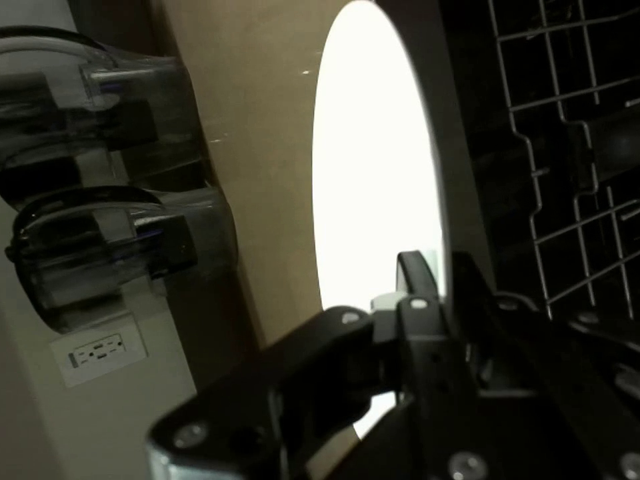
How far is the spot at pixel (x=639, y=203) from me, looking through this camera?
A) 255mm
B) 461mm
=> B
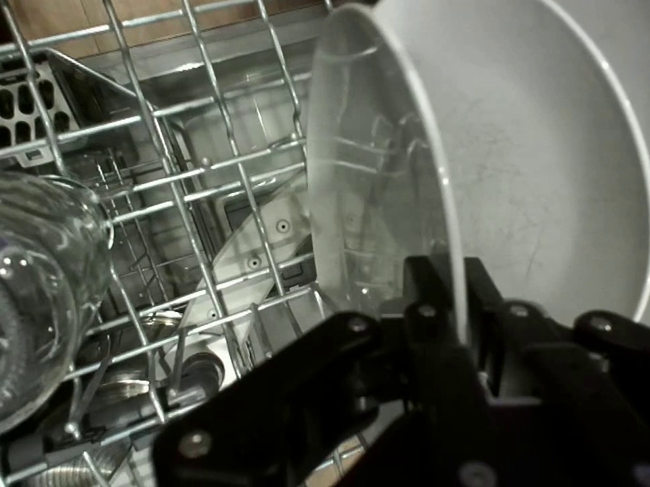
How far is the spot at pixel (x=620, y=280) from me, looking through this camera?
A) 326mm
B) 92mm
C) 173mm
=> C
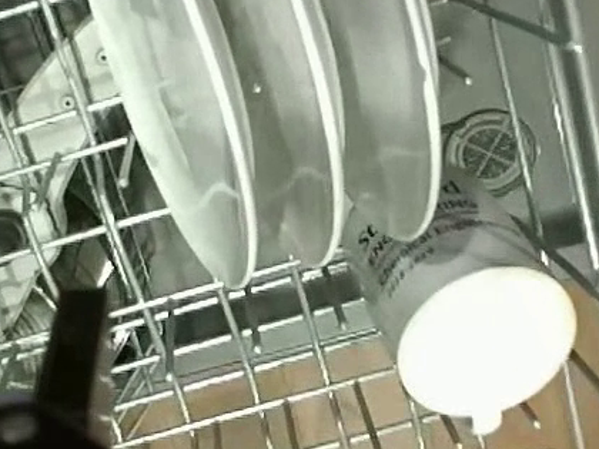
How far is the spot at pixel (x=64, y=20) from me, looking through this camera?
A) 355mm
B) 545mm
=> B
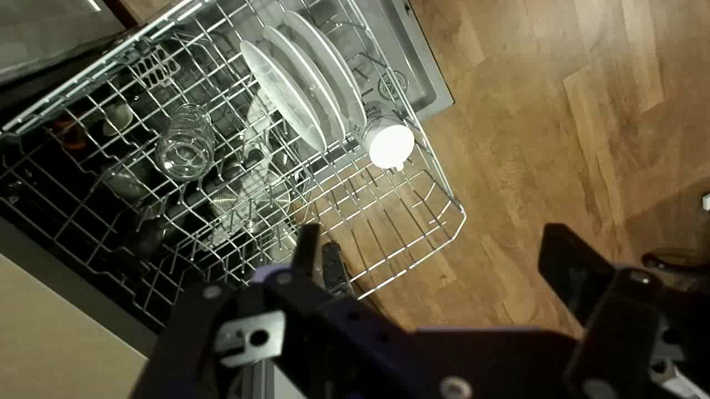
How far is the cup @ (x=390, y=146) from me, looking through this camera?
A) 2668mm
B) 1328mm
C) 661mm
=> C
